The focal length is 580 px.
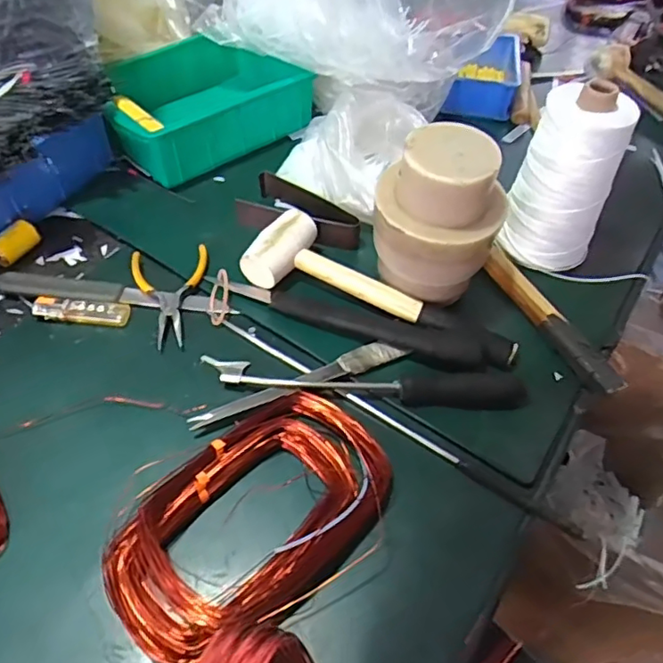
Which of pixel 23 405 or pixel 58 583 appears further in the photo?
pixel 23 405

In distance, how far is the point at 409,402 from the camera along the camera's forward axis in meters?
0.482

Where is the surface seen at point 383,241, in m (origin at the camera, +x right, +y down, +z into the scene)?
(0.047, -0.080, 0.512)

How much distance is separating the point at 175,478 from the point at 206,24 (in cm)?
61.1

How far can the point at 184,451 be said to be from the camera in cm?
45.3

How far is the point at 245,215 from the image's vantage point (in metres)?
0.601

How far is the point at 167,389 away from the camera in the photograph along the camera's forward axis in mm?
489

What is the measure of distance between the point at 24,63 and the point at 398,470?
0.562 metres

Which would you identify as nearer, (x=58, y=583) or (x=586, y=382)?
(x=58, y=583)

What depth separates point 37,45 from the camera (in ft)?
1.954

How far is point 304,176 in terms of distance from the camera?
2.098 feet

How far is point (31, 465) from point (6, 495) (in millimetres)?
27

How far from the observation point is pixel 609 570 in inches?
28.24

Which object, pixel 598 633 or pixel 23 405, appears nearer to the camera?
pixel 23 405

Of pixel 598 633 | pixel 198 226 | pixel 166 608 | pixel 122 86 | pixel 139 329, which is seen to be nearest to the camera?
pixel 166 608

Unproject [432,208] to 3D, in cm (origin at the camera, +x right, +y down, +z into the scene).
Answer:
(8.2, -10.0, 46.4)

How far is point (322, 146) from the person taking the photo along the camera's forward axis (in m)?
0.630

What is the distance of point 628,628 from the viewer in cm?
96.0

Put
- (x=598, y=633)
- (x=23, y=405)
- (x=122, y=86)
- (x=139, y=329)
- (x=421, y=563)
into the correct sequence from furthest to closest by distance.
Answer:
(x=598, y=633) → (x=122, y=86) → (x=139, y=329) → (x=23, y=405) → (x=421, y=563)

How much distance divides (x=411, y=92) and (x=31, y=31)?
0.443 m

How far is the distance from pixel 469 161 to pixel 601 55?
0.561 metres

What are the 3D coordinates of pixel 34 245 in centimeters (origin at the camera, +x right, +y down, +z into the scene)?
(-30.9, -9.0, 59.6)

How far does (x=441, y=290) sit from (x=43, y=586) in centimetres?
38.5
